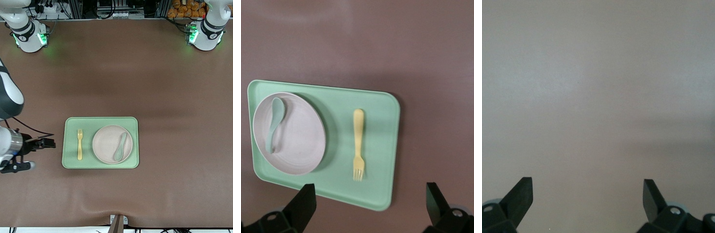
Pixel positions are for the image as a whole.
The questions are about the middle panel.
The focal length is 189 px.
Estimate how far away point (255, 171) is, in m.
0.499
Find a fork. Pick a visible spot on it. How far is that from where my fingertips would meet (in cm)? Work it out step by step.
Where the fingertips would meet: pixel (371, 185), depth ≈ 16.4 cm
Fork: pixel (358, 143), depth ≈ 40.3 cm
Ahead = object depth − fingertip depth = 40.3 − 16.4 = 23.9 cm
Right of the fingertips ≈ -4.2 cm
Down from the fingertips ≈ -0.4 cm
Straight-line distance = √(ahead² + right² + down²) = √(23.9² + (-4.2)² + (-0.4)²) = 24.3 cm
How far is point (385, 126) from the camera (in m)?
0.382
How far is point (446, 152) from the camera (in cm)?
35.9
